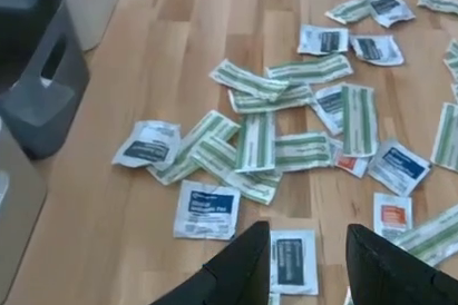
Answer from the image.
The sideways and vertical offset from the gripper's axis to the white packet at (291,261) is 0.004m left and 0.097m down.
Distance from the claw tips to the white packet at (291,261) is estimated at 0.175m.
